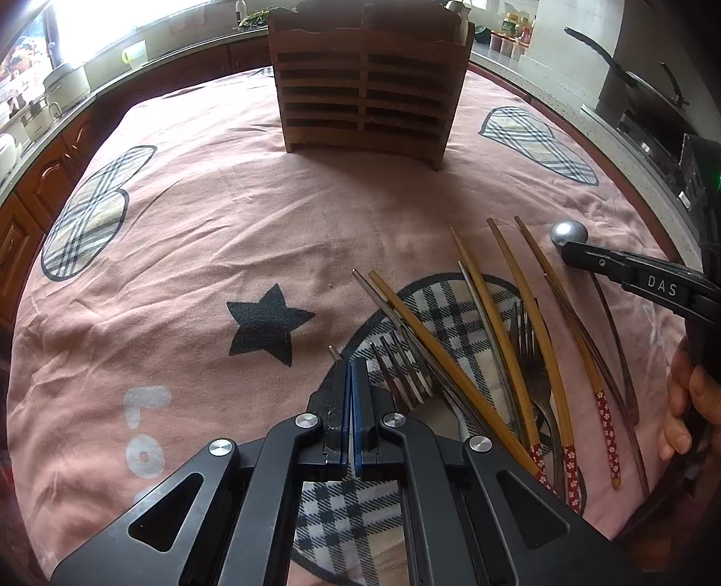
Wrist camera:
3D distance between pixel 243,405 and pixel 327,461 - 7.2cm.
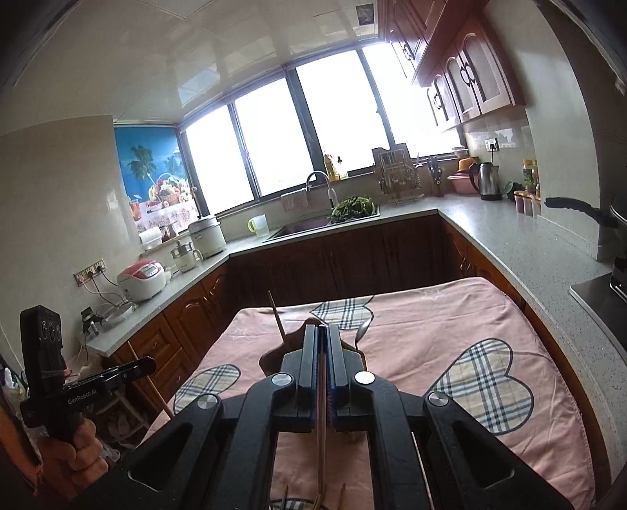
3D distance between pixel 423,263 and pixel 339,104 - 152.8cm.
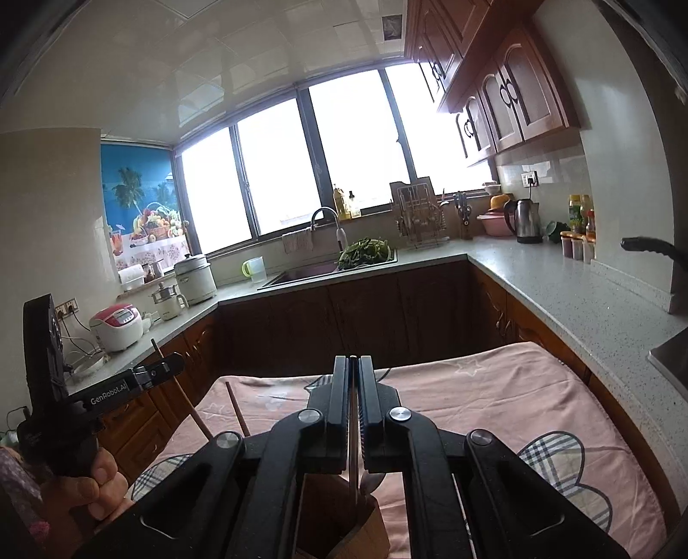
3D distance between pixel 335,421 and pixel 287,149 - 222.6cm.
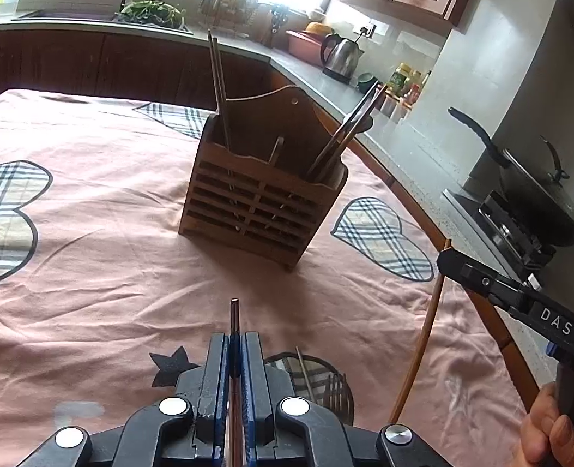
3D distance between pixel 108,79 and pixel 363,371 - 140.6cm.
